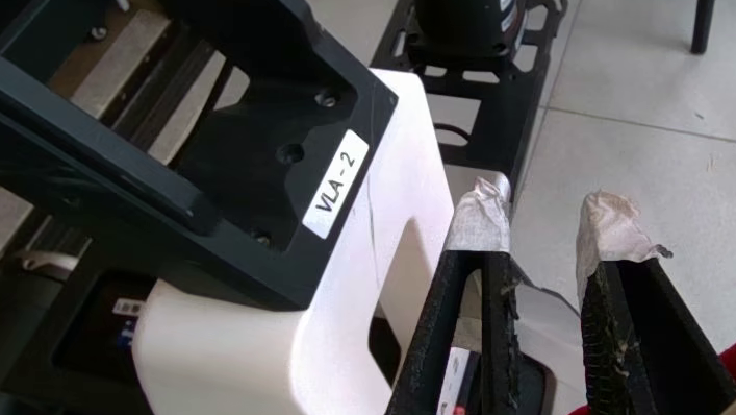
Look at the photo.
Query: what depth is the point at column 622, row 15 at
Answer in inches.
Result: 50.7 in
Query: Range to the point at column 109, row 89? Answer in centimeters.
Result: 139.8 cm
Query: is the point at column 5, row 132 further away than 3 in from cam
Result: Yes
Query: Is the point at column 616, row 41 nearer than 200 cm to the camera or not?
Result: Yes
